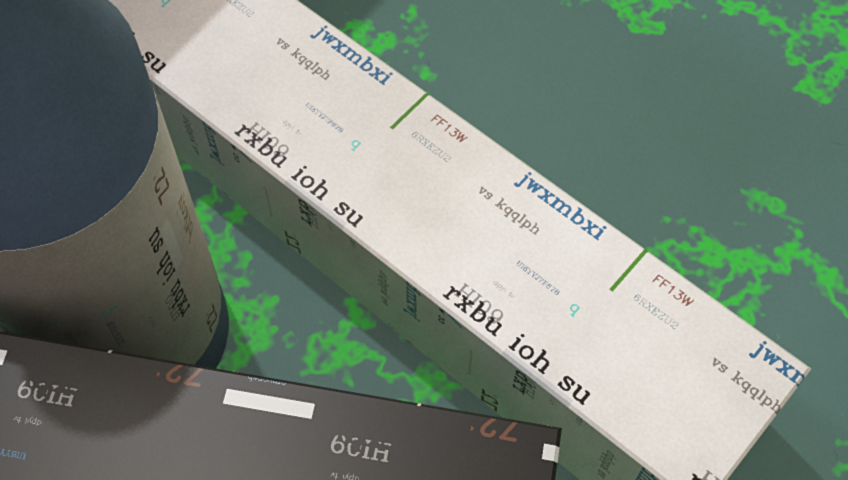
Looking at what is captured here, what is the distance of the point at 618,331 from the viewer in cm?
27.5

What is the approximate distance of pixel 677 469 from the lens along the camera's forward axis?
26.0cm

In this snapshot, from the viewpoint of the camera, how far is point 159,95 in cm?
31.3

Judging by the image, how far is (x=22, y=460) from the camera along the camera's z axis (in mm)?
218

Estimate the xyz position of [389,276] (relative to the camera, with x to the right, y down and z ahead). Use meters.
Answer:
(-0.008, 0.009, 0.288)

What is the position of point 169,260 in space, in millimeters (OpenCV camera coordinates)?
(-54, 4, 254)

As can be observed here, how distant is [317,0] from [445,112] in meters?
0.086

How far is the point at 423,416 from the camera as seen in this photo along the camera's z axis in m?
0.223

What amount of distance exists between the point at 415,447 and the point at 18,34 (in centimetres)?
10.0

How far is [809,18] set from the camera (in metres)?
0.366

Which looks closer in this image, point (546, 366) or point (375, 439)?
point (375, 439)

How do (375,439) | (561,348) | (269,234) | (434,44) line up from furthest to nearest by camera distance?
(434,44), (269,234), (561,348), (375,439)

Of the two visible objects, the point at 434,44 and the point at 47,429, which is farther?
the point at 434,44

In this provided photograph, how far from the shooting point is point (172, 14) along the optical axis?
12.49 inches

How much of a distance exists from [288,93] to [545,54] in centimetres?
9.1

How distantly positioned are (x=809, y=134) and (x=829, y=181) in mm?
16

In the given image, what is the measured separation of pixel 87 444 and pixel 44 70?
7.0cm

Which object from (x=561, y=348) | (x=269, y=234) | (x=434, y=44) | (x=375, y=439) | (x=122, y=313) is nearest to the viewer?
(x=375, y=439)

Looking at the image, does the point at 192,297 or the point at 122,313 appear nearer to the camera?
the point at 122,313

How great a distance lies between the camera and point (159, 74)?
30.8 centimetres

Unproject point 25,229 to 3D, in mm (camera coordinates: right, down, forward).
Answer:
(-71, -2, 213)

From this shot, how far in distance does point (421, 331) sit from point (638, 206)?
77 mm

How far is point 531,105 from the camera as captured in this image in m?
0.350
